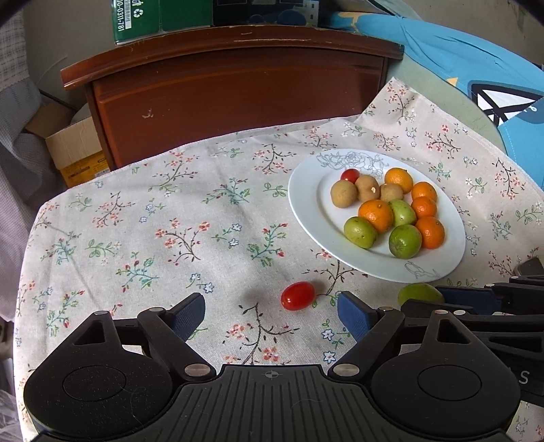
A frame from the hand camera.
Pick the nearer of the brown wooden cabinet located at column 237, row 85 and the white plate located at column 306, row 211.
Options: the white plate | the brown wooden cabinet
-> the white plate
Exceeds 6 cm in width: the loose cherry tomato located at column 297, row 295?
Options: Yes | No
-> No
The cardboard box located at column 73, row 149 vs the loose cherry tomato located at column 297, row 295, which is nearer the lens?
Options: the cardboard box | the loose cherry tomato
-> the loose cherry tomato
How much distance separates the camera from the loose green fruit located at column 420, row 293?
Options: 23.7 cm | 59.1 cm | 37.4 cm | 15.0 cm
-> 15.0 cm
